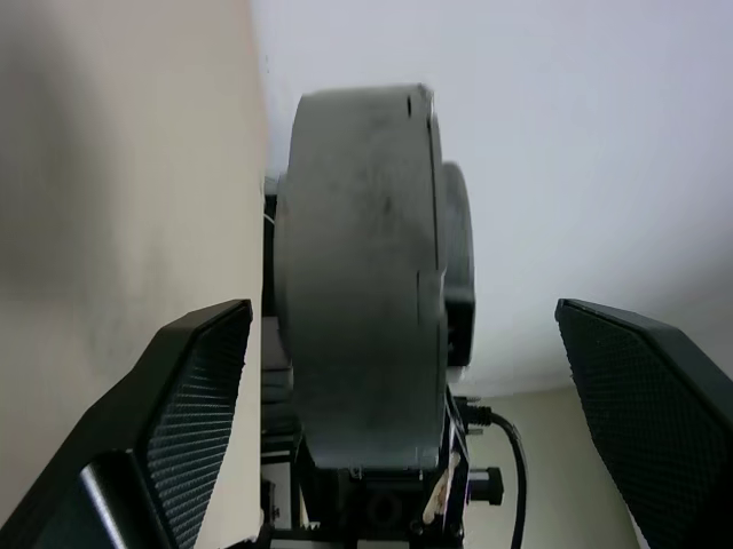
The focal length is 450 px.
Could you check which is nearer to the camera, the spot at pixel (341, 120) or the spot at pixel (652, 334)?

the spot at pixel (652, 334)

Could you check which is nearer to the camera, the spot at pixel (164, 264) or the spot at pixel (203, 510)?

the spot at pixel (203, 510)

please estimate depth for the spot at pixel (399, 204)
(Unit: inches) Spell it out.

three inches

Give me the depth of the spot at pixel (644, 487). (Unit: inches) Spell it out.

three inches

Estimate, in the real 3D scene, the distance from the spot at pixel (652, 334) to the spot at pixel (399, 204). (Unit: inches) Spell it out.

two inches

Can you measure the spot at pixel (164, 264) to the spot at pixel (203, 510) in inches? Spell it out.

eight inches

